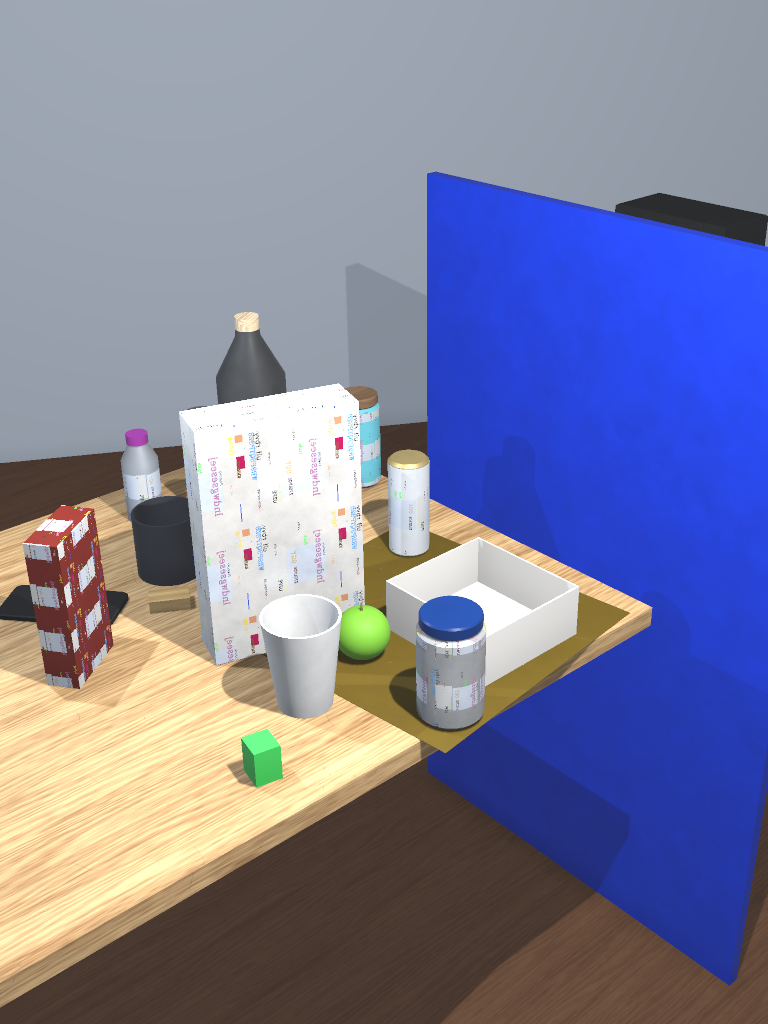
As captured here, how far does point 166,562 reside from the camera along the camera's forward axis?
1545 mm

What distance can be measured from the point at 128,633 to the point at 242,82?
253.1cm

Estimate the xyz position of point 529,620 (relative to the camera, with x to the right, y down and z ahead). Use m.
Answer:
(0.162, 0.120, 1.373)

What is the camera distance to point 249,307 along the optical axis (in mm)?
3889

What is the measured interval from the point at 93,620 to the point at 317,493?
0.953 feet

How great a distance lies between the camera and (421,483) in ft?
5.134

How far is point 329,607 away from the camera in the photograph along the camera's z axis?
1315 millimetres

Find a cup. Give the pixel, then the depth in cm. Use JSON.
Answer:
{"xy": [302, 657], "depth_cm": 126.5}

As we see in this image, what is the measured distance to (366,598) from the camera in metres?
1.525

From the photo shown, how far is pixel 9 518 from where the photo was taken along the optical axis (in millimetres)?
3621

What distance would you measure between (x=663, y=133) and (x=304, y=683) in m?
3.105

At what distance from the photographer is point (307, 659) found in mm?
1268

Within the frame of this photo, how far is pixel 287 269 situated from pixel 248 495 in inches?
104.03

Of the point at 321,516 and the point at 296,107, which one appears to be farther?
the point at 296,107

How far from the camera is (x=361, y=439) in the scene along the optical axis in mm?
1751

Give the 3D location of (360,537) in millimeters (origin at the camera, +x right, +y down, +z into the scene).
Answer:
(-27, 29, 1408)

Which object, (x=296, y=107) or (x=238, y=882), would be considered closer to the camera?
(x=238, y=882)

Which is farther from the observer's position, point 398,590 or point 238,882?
point 238,882
